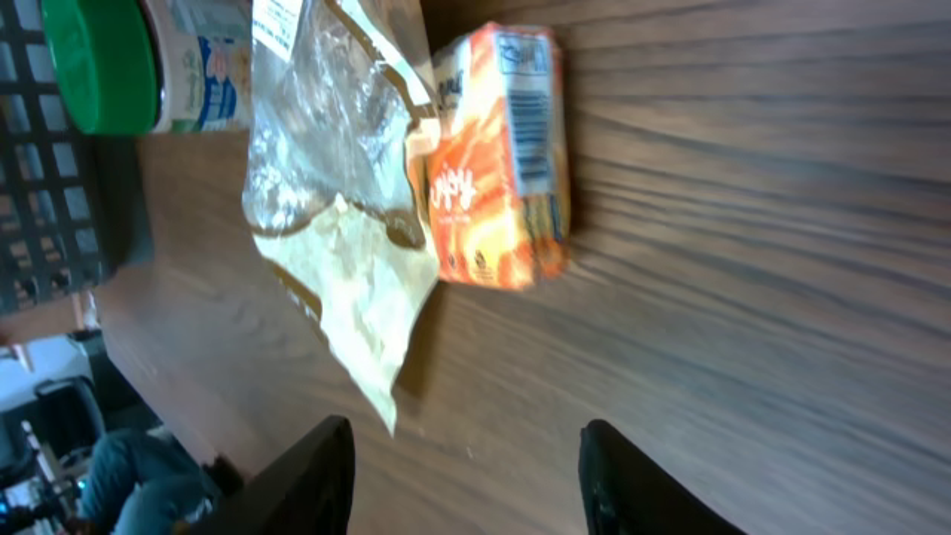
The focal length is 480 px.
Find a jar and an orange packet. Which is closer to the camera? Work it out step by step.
Jar: pixel (150, 54), depth ≈ 20.6 cm
Orange packet: pixel (494, 179), depth ≈ 14.0 cm
Compare the depths: 14.0 < 20.6
Closer: orange packet
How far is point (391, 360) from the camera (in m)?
0.208
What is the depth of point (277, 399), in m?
0.360
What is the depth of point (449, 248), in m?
0.161
